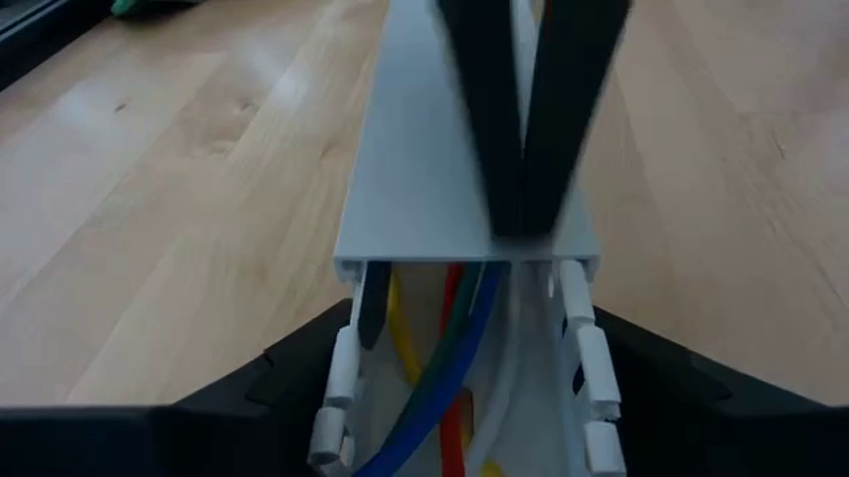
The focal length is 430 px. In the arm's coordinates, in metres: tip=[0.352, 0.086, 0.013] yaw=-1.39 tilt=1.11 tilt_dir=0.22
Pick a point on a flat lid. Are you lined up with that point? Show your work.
Flat lid: at (425, 172)
Going straight down, the gripper lands at: (467, 317)
Error right in the picture ≈ -0.008 m
Error up in the picture ≈ 0.019 m
Picture right, in the arm's axes = (cos(yaw), sin(yaw)) = (cos(-1.39), sin(-1.39)) = (0.180, -0.984)
Picture up, in the arm's axes = (-sin(yaw), cos(yaw)) = (0.984, 0.180)
Move = error right · picture right + error up · picture up = -0.008 · (0.180, -0.984) + 0.019 · (0.984, 0.180) = (0.017, 0.011) m
New position = tip + move = (0.352, 0.086) + (0.017, 0.011) = (0.369, 0.097) m
Distance to move = √(0.017² + 0.011²) = 0.02025 m
Lined up (within 0.02 m)? 0.02025 ≥ 0.02, so no
